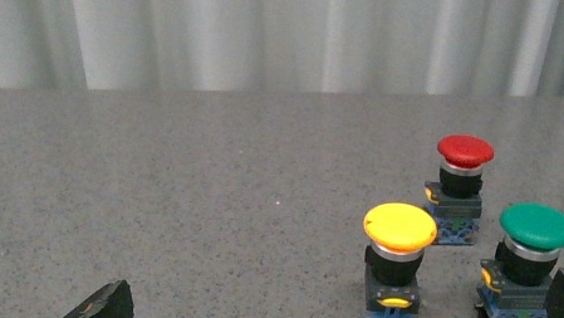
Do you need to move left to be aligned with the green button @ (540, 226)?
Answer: No.
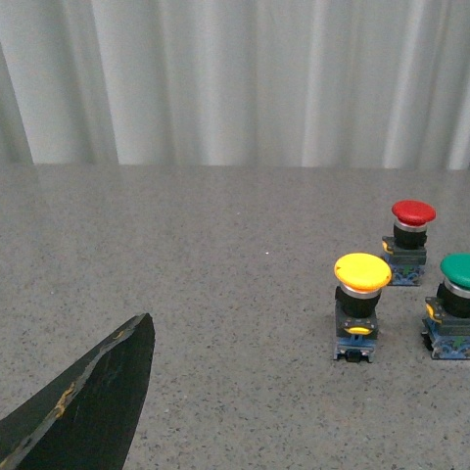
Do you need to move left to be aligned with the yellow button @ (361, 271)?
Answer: No.
